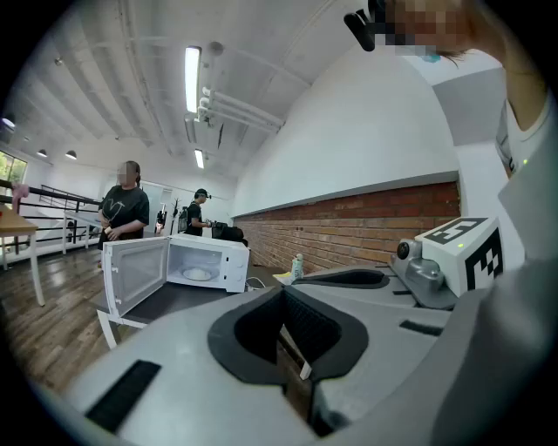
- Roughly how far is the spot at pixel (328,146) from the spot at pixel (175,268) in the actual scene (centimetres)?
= 132
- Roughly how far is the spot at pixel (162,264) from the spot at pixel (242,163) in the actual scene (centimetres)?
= 400
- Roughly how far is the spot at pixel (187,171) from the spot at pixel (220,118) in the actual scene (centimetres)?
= 309
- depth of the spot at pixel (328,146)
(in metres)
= 0.87
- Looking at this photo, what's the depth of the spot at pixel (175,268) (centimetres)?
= 66
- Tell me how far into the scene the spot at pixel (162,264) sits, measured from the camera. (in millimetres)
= 501
